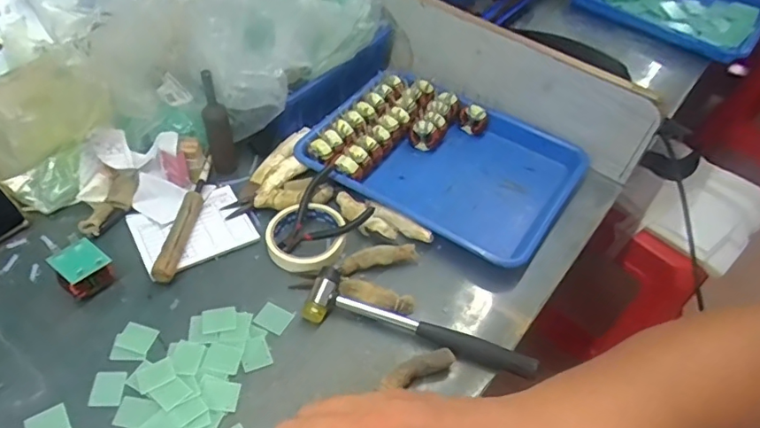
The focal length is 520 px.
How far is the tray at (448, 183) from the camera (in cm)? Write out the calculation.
Opposite edges: (335, 168), (523, 265)
Real size ≈ 28.0 cm
Apparent size = √((523 − 335)² + (265 − 168)²) = 212 px
Depth = focal length × real size ÷ apparent size = 520 × 28.0 ÷ 212 = 68.7 cm
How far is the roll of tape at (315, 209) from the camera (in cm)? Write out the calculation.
Opposite edges: (264, 238), (346, 238)
Real size ≈ 9.6 cm
Apparent size = 346 − 264 = 82 px
Depth = focal length × real size ÷ apparent size = 520 × 9.6 ÷ 82 = 60.9 cm
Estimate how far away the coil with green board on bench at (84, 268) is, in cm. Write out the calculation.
Opposite edges: (61, 285), (108, 256)
Real size ≈ 5.9 cm
Apparent size = √((108 − 61)² + (285 − 256)²) = 55 px
Depth = focal length × real size ÷ apparent size = 520 × 5.9 ÷ 55 = 55.8 cm
